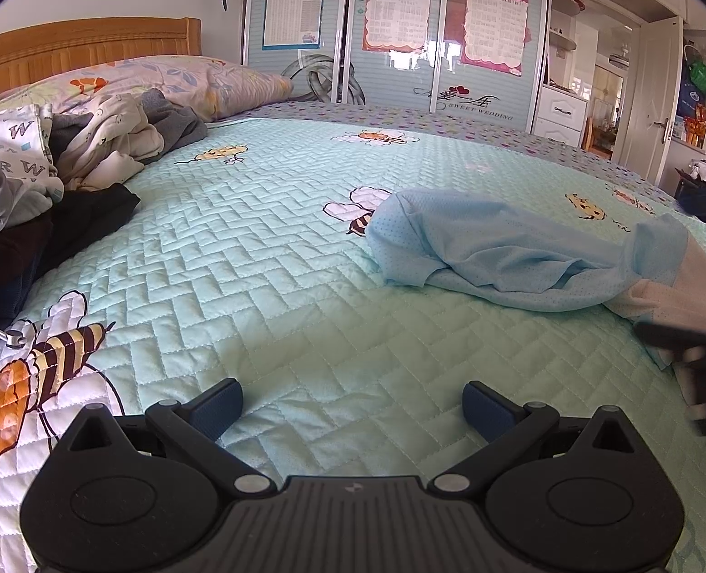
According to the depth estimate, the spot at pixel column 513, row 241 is 22.0 cm from the camera.
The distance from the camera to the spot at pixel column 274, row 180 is 38.3 cm.
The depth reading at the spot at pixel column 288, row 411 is 13.5 cm.
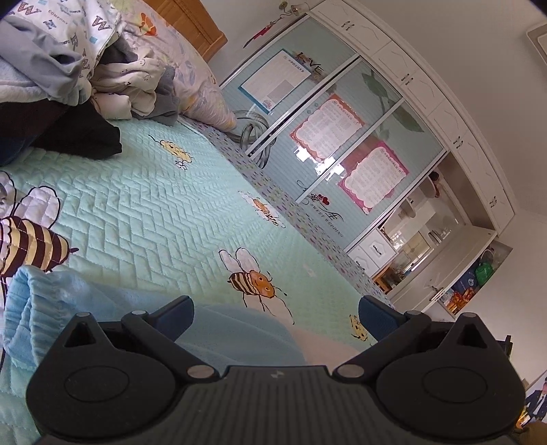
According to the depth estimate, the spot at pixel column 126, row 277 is 17.7 cm from the camera.
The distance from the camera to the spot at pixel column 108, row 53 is 26.6 cm.
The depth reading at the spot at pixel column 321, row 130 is 232.4 cm.
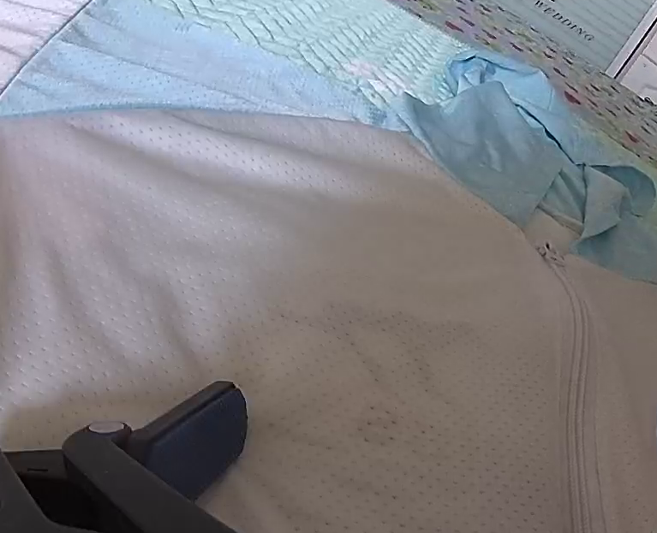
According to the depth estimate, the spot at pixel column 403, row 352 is 17.7 cm from the camera.
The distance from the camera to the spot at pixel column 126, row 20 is 26.2 cm.
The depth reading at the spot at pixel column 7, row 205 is 14.8 cm.
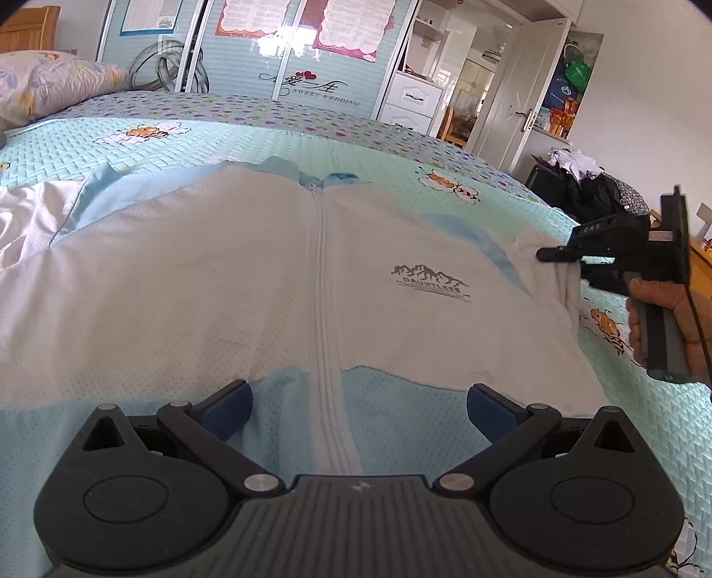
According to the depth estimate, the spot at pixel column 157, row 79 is 155.4 cm from the camera.
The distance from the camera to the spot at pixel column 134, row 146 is 36.2 cm.
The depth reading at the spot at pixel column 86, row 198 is 22.0 cm.
